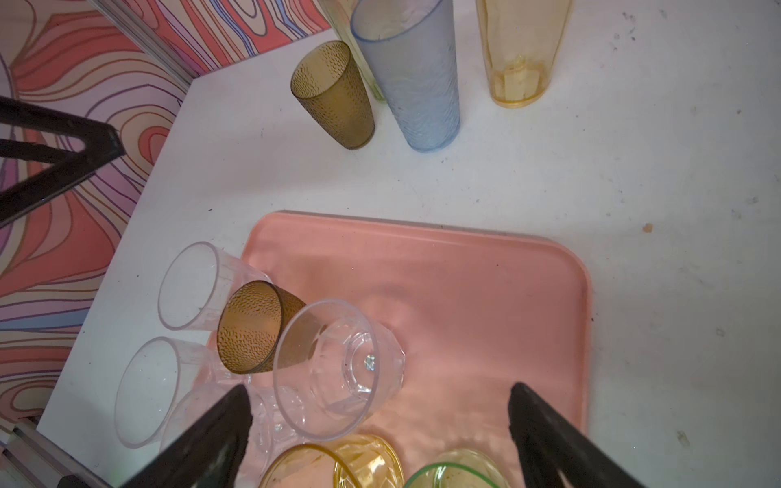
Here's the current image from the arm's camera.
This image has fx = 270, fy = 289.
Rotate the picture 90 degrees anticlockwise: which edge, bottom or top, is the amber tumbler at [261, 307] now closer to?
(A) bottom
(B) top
(A) bottom

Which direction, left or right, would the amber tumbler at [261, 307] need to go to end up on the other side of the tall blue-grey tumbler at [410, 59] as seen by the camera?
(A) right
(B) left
(A) right

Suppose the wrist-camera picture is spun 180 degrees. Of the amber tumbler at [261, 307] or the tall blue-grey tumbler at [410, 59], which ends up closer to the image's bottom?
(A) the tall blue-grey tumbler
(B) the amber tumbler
(A) the tall blue-grey tumbler

